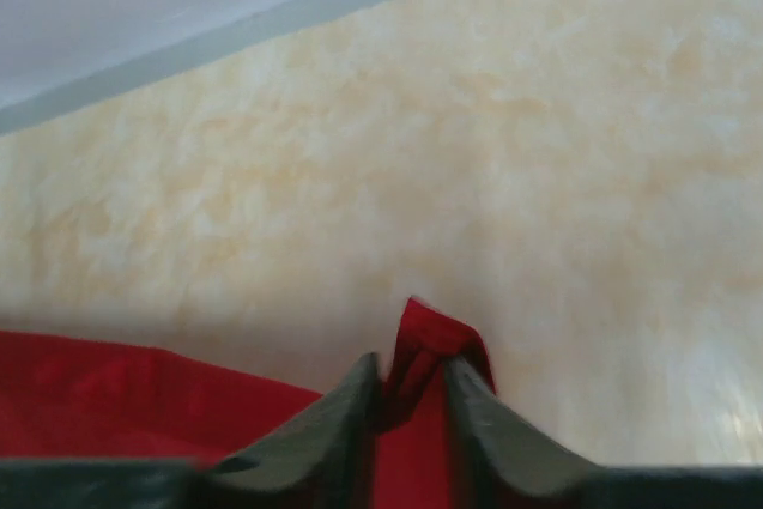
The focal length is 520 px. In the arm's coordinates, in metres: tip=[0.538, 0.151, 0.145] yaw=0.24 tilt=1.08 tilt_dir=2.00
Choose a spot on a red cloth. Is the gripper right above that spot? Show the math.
Red cloth: pixel (116, 400)
Going straight down, the gripper lands at: (492, 372)
Gap right in the image ≈ -0.222 m
Gap up in the image ≈ -0.017 m
Image right, in the arm's axes = (cos(yaw), sin(yaw)) = (cos(0.24), sin(0.24)) = (0.971, 0.238)
Image up, in the arm's axes = (-sin(yaw), cos(yaw)) = (-0.238, 0.971)
Move = gap right × image right + gap up × image up = -0.222 × (0.971, 0.238) + (-0.017) × (-0.238, 0.971) = (-0.212, -0.069) m
Goal = tip + move = (0.538, 0.151) + (-0.212, -0.069) = (0.326, 0.082) m
Distance to move = √((-0.212)² + (-0.069)²) = 0.223 m
Lined up (within 0.02 m)? 0.223 ≥ 0.02, so no
